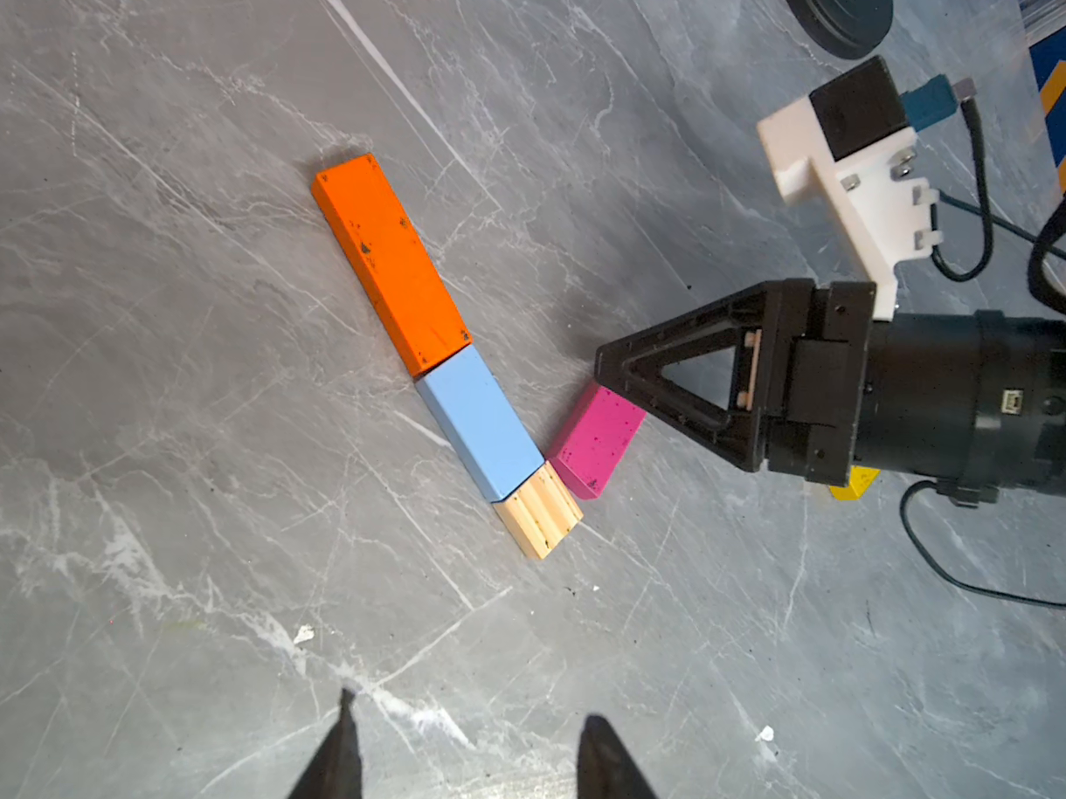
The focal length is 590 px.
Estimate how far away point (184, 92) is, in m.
0.242
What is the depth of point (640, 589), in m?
0.292
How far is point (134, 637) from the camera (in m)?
0.205
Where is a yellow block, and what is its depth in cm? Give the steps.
Position in the image: (536, 512)
Endpoints: (513, 536), (568, 490)
Span in pixels = √((568 − 513)² + (536 − 490)²) = 72 px
Physical span ≈ 3.2 cm
Distance = focal length × physical span ÷ span in pixels = 590 × 3.2 ÷ 72 = 26.2 cm
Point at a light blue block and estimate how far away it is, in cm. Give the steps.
Position in the image: (460, 392)
Endpoints: (442, 363), (519, 486)
Span in pixels = √((519 − 442)² + (486 − 363)²) = 145 px
Physical span ≈ 6.0 cm
Distance = focal length × physical span ÷ span in pixels = 590 × 6.0 ÷ 145 = 24.4 cm
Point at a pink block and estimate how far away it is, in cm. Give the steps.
Position in the image: (600, 429)
Endpoints: (563, 426), (620, 459)
Span in pixels = √((620 − 563)² + (459 − 426)²) = 66 px
Physical span ≈ 3.3 cm
Distance = focal length × physical span ÷ span in pixels = 590 × 3.3 ÷ 66 = 29.5 cm
